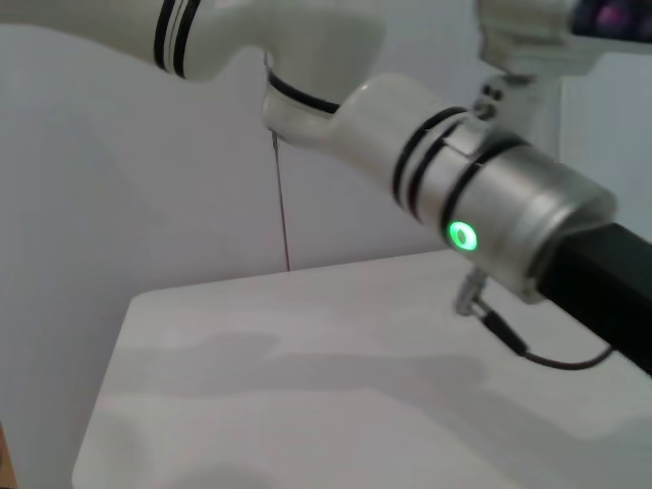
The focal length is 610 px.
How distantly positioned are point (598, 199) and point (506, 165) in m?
0.045

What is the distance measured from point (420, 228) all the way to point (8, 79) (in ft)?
1.756

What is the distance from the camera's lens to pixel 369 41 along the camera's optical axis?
14.53 inches

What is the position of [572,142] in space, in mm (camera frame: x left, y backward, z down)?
(-326, -849, -143)

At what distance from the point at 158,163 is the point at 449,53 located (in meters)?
0.391

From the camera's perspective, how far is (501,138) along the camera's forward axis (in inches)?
12.46

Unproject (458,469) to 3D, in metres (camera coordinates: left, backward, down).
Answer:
(-0.083, -0.407, 0.146)

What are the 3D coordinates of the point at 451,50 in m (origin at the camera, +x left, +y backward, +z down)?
(-0.151, -0.788, -0.249)

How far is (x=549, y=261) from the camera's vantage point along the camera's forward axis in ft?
0.958

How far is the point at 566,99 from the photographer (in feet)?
2.741

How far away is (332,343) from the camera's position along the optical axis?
0.598 meters

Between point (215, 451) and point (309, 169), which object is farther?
point (309, 169)

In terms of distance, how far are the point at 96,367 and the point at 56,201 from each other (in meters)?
0.227

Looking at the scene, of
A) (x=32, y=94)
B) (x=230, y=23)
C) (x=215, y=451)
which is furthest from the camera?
(x=32, y=94)

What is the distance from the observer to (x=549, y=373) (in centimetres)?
52.3

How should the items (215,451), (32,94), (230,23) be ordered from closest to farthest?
1. (230,23)
2. (215,451)
3. (32,94)

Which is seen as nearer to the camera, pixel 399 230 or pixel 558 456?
pixel 558 456

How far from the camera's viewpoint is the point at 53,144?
0.733 m

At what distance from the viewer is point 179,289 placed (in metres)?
0.770

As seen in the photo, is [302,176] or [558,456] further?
[302,176]

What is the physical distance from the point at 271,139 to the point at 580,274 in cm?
54.9

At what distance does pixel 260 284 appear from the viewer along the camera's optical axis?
769 mm

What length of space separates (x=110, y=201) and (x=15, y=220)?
113 mm
